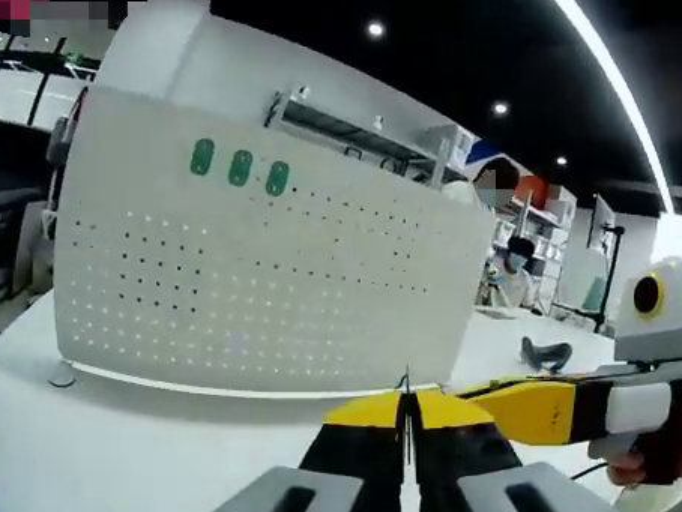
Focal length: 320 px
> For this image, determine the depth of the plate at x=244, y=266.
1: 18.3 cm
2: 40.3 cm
2
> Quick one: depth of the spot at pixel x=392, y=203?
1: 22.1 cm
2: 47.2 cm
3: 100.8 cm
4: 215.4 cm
2
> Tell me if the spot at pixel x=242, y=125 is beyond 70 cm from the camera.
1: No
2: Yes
1
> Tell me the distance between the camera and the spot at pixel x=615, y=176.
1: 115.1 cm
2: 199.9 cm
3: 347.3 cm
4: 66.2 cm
3
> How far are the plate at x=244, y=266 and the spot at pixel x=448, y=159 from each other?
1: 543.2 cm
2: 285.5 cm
2
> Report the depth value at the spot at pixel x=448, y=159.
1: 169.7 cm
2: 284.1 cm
2
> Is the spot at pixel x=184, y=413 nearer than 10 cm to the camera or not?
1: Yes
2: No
2
